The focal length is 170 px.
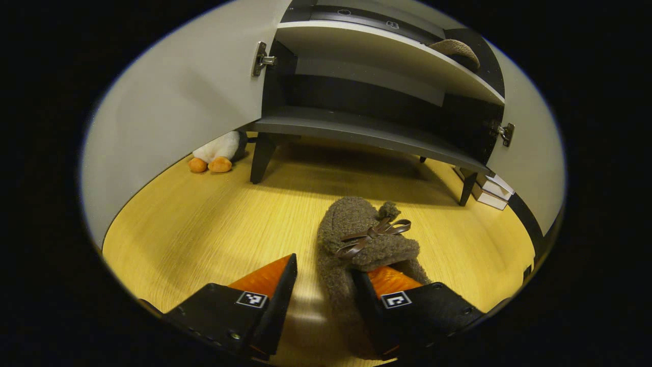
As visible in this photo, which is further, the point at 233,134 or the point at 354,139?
the point at 233,134

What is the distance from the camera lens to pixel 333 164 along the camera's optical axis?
0.35m

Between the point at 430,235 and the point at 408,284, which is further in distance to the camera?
the point at 430,235

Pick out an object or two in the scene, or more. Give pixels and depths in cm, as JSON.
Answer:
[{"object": "table", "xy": [204, 224], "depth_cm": 17.1}, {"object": "shoe cabinet", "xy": [367, 130], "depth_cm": 22.2}, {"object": "brown shoe", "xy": [356, 239], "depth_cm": 12.5}]

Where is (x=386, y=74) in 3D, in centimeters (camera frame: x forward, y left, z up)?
(32.0, -16.6, 34.4)

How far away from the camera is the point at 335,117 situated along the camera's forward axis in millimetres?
278

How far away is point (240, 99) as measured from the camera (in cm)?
13.1

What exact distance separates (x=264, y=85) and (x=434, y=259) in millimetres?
356

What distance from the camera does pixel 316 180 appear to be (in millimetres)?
291

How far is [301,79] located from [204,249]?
46.6 centimetres

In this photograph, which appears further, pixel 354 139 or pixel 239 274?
pixel 354 139

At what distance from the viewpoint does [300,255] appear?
165 millimetres

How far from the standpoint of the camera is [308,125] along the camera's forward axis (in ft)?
0.64

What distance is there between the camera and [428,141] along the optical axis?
24.6cm

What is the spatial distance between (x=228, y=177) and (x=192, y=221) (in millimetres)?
123

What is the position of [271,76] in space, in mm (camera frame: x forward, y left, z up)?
(186, 83, 190)

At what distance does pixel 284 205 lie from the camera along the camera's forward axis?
230mm

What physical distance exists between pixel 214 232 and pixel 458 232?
386 mm
